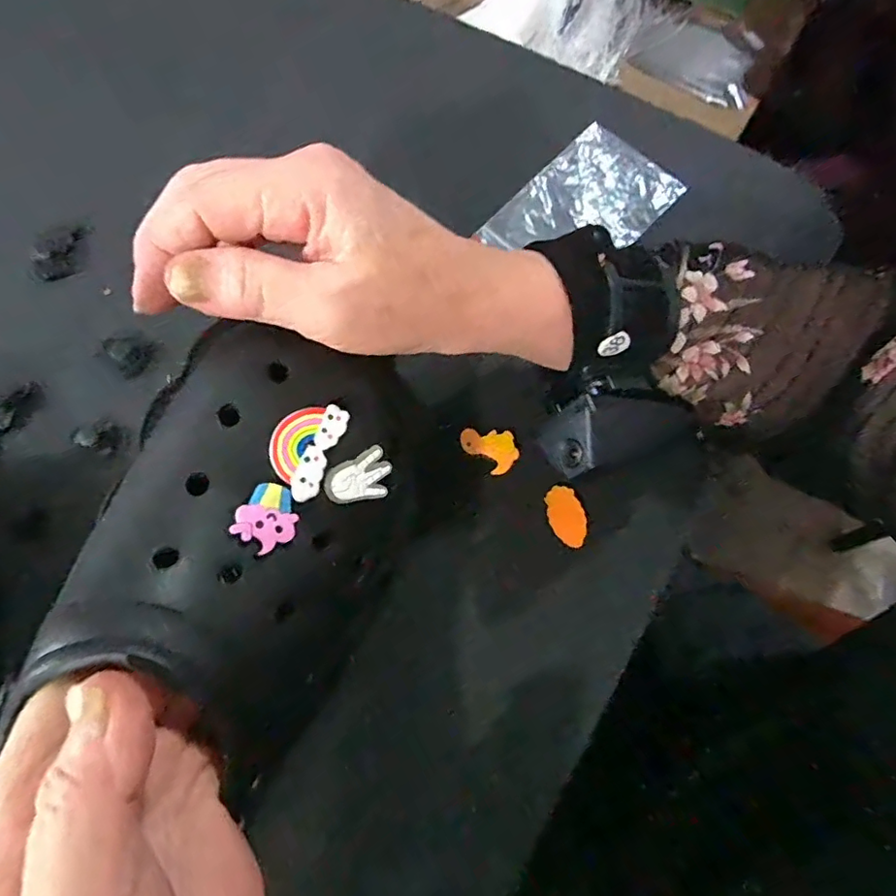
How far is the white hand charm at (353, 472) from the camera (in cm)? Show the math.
Endpoints: (328, 498), (391, 464)
Physical span: about 2.8 cm
Span in pixels = sqrt((391 - 328)^2 + (498 - 464)^2) = 72 px
Focal length: about 550 px
Depth = focal length * physical span / span in pixels = 550 * 2.8 / 72 = 21.4 cm
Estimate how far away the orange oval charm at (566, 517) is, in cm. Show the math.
Endpoints: (551, 488), (582, 546)
Physical span: about 3.4 cm
Span in pixels = sqrt((582 - 551)^2 + (546 - 488)^2) = 66 px
Depth = focal length * physical span / span in pixels = 550 * 3.4 / 66 = 28.3 cm
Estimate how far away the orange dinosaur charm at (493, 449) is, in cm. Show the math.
Endpoints: (462, 449), (519, 449)
Physical span: about 3.0 cm
Span in pixels = 519 - 462 = 57 px
Depth = focal length * physical span / span in pixels = 550 * 3.0 / 57 = 28.9 cm
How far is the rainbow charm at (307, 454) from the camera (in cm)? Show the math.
Endpoints: (335, 404), (292, 499)
Physical span: about 3.8 cm
Span in pixels = sqrt((335 - 292)^2 + (499 - 404)^2) = 104 px
Depth = focal length * physical span / span in pixels = 550 * 3.8 / 104 = 20.1 cm
